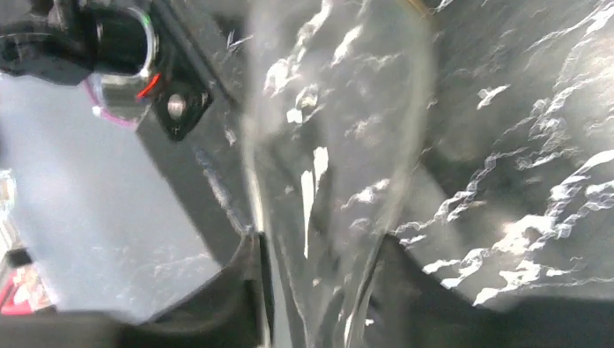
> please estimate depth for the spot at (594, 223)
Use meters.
0.199
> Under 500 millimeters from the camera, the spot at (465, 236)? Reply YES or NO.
YES
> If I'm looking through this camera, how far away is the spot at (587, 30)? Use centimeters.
19.2
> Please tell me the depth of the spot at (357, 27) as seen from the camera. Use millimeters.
268
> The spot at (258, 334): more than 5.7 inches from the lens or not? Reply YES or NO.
NO
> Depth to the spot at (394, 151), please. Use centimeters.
26.5
